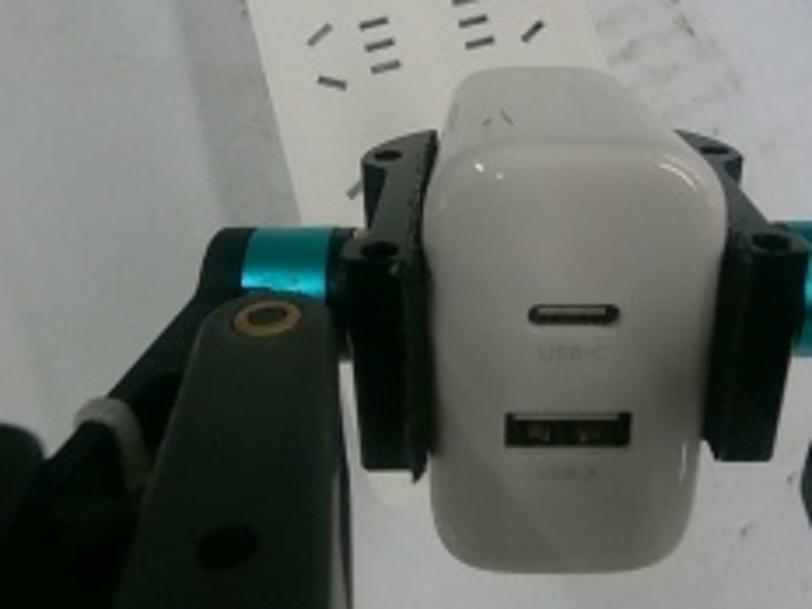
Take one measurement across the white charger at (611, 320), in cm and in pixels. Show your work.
Physical size ≈ 3.2 cm
Edge pixels: (432, 320), (712, 320)
Size in pixels = 712 − 432 = 280 px
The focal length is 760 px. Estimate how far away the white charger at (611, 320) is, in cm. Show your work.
Depth = focal length × physical size / size in pixels = 760 × 3.2 / 280 = 8.7 cm
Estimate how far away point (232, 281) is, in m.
0.09
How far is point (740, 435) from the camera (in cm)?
8.9
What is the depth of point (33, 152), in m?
0.22
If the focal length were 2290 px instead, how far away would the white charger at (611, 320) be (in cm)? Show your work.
Depth = focal length × physical size / size in pixels = 2290 × 3.2 / 280 = 26.2 cm
